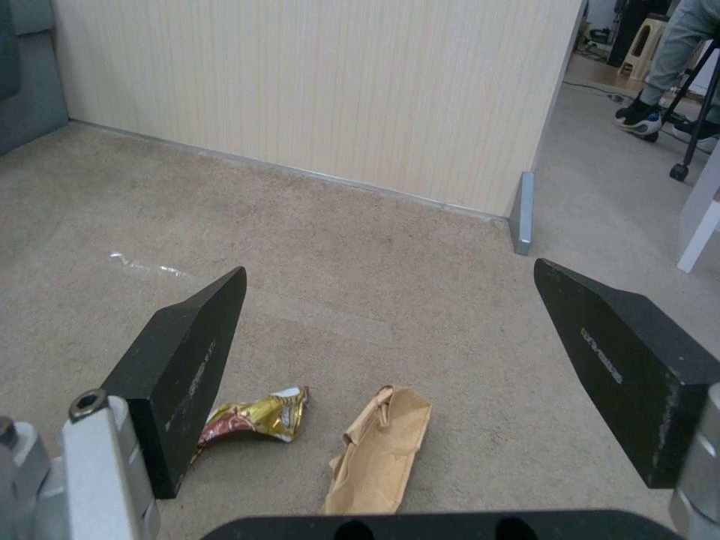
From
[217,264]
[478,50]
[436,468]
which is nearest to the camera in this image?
[436,468]

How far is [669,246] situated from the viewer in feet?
3.560

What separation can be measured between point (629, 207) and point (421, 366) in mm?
1105

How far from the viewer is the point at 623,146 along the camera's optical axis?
1.823 m

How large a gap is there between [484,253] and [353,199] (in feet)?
1.140

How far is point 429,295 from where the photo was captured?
0.739 m

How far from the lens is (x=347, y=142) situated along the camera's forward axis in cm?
98.2

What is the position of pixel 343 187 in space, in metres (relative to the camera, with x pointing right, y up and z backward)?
(-0.045, 0.174, -1.009)

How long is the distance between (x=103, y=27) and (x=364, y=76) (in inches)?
26.72

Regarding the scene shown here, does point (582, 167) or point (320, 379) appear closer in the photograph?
point (320, 379)

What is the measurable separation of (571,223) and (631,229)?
21.3 centimetres

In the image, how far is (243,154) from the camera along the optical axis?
3.363 ft

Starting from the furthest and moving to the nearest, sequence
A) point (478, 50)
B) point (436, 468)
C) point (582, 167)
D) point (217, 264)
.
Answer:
point (582, 167)
point (478, 50)
point (217, 264)
point (436, 468)

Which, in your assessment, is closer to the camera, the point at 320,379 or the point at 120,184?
the point at 320,379

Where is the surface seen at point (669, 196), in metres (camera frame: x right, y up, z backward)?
(1.206, 0.219, -1.403)

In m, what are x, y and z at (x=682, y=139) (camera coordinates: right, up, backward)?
(1.866, 0.573, -2.086)

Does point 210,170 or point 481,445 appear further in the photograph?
point 210,170

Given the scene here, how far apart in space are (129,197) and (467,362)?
2.520ft

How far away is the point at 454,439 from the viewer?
1.694 feet

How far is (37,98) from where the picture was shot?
3.013 feet

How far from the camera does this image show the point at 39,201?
75.7 cm

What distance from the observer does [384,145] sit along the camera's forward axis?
38.34 inches

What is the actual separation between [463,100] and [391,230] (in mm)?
307
